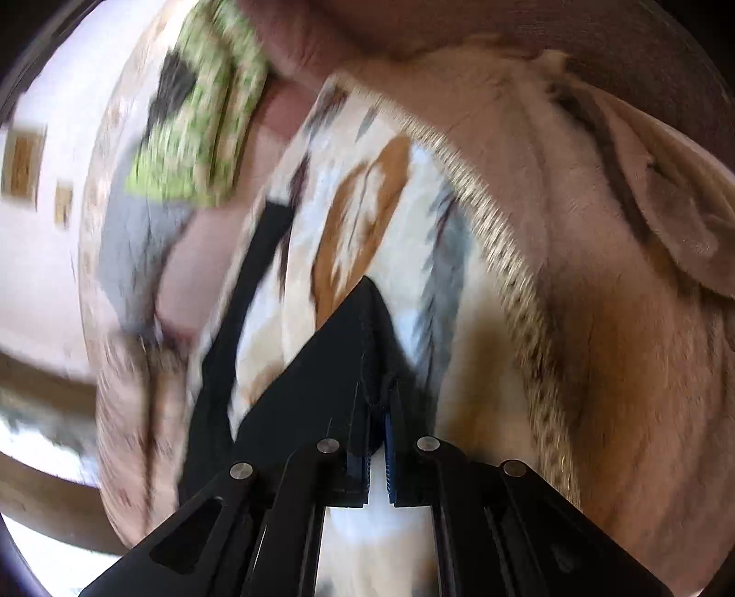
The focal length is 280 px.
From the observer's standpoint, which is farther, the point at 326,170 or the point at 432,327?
the point at 326,170

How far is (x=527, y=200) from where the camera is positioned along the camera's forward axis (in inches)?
4.16

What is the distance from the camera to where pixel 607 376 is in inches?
2.60

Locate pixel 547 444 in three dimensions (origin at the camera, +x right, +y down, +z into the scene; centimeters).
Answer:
(6.1, 4.6, 7.9)

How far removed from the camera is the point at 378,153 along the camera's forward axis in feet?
0.704

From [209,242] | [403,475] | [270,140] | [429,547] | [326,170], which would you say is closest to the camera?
[403,475]

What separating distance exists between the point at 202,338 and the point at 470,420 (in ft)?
2.343

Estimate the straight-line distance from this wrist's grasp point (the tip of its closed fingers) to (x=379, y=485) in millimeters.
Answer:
53

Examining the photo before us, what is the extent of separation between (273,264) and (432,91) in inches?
10.03

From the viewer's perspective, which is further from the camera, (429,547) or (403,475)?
(429,547)

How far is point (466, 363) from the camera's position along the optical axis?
0.115 m

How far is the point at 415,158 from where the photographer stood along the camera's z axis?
0.173 meters

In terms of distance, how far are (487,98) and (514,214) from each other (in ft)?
0.323

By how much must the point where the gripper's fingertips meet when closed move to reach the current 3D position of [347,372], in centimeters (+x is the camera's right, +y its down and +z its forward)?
(-1.7, -0.3, 3.7)

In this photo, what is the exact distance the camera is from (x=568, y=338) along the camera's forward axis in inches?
3.23

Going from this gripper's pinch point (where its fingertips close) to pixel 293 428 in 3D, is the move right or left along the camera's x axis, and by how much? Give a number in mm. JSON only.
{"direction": "left", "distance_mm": 64}

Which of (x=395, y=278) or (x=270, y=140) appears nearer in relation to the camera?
(x=395, y=278)

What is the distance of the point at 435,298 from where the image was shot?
0.454 ft

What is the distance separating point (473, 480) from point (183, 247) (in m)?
0.735

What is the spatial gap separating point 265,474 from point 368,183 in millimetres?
215

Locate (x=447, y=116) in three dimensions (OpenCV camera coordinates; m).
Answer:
(0.051, -0.141, 0.158)

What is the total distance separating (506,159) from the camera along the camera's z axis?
117 mm

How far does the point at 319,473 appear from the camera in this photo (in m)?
0.068

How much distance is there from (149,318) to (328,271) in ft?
2.686

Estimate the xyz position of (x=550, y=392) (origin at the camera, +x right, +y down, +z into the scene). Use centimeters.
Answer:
(6.2, 2.7, 8.4)

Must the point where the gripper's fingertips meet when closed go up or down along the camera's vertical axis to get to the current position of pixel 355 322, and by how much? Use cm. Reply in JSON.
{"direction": "up", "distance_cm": 3.3}

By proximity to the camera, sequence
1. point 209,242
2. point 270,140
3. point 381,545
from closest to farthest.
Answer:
point 381,545
point 270,140
point 209,242
